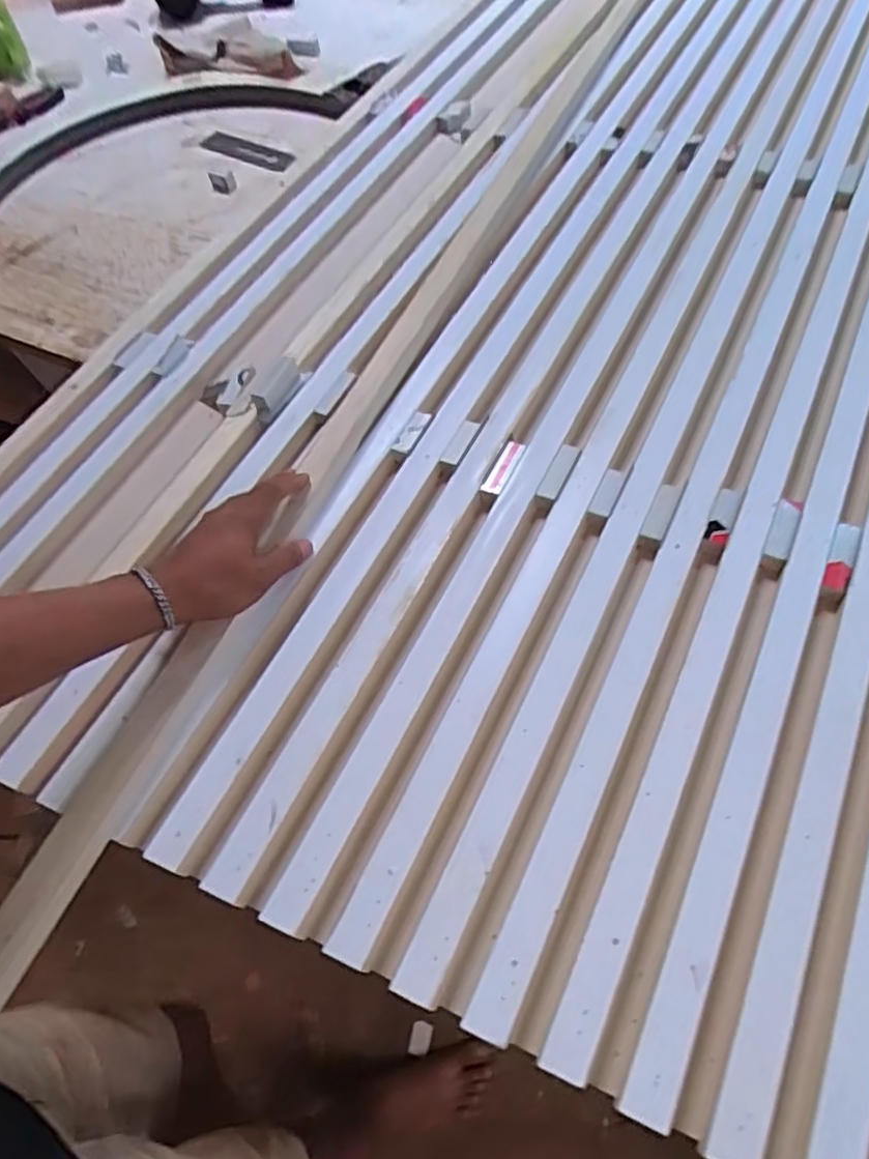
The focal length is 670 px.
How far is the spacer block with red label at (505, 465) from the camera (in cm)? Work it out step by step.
Endpoints: (519, 443), (487, 496)
Real size ≈ 5.8 cm
Size in pixels = sqrt((519 - 487)^2 + (496 - 443)^2) = 62 px
Distance from the camera = focal length * real size / size in pixels = 670 * 5.8 / 62 = 62.7 cm
